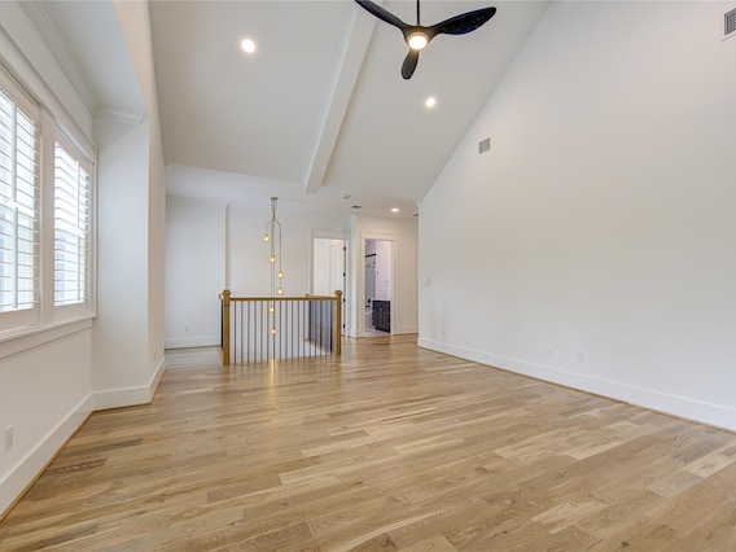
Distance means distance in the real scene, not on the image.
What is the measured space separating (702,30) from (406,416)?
4.11 meters

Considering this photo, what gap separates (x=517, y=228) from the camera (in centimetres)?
447

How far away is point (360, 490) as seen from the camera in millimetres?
1919

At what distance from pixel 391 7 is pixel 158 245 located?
3712 millimetres

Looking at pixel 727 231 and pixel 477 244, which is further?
pixel 477 244

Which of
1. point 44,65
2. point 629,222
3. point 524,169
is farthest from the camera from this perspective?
point 524,169

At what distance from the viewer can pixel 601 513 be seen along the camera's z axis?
1.69 meters

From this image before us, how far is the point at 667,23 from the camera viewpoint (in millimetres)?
3002

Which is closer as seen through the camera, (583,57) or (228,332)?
(583,57)

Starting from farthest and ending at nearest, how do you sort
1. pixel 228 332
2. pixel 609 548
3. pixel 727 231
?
pixel 228 332, pixel 727 231, pixel 609 548

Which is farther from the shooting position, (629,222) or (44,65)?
(629,222)

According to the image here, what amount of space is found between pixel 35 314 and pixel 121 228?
4.03 ft

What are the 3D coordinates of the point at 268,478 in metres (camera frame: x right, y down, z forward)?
(-0.57, 1.18, 2.05)

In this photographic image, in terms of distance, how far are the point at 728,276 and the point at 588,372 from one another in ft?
4.94

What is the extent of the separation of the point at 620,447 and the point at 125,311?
4149mm

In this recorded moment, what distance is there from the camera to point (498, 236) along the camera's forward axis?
15.6 feet

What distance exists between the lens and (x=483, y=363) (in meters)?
4.91

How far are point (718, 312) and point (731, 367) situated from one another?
431mm

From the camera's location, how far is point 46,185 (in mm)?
2296

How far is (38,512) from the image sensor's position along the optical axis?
5.86 feet

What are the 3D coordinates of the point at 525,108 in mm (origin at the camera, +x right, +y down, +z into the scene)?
(2031, -2157, 4376)

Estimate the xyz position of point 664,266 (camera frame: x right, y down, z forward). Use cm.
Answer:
(269, -9, 303)

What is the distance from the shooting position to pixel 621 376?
3.35m
